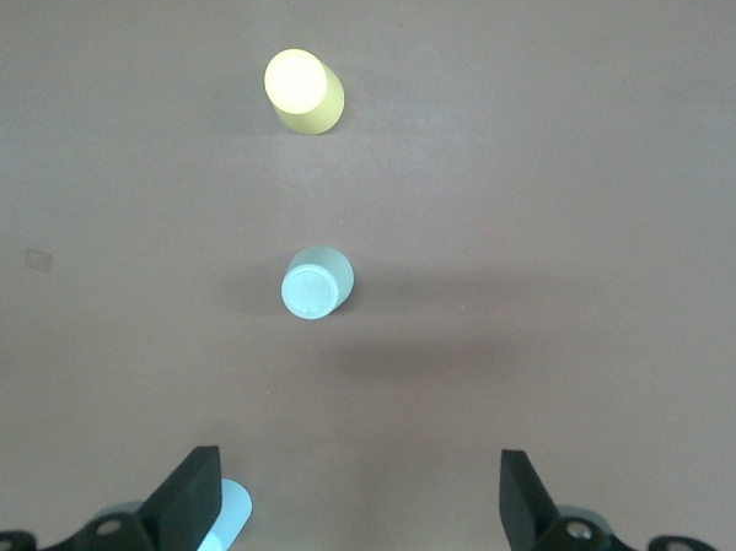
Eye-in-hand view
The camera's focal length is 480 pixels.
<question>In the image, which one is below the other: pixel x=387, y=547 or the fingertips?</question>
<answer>pixel x=387, y=547</answer>
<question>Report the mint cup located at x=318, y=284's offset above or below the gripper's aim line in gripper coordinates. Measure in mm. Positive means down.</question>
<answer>-28</answer>
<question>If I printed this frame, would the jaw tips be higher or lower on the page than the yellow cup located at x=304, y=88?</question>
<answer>lower</answer>
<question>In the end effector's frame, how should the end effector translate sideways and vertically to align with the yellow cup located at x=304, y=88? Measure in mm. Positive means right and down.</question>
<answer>[-71, -209]</answer>
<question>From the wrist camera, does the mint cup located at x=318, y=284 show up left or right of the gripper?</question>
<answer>left</answer>
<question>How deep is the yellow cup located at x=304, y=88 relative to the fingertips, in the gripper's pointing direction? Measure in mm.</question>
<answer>295</answer>
